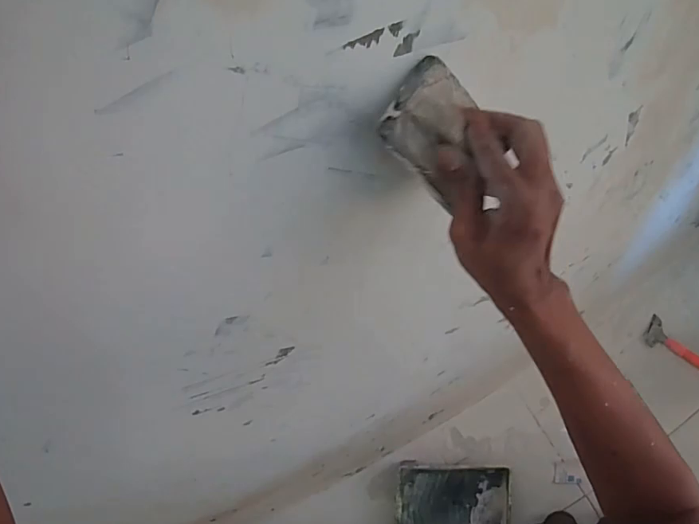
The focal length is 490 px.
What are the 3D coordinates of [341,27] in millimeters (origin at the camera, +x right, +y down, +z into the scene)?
(-7, -138, 267)

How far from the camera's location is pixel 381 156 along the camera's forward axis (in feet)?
1.20

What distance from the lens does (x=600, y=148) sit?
0.54m

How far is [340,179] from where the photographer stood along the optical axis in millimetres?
372

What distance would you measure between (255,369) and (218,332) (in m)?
0.13

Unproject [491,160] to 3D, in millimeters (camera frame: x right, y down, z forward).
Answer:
(92, -66, 305)

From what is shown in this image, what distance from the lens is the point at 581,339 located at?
33.2 cm

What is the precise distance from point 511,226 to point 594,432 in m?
0.18

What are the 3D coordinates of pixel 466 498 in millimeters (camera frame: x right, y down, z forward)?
(331, 694, 1291)

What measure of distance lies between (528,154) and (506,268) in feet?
0.26

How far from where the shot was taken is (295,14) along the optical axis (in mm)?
248

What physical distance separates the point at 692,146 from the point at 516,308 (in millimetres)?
645

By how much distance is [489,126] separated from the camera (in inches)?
12.13

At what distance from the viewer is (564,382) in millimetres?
336

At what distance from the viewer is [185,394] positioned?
1.725ft

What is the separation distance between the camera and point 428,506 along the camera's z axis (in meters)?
1.30
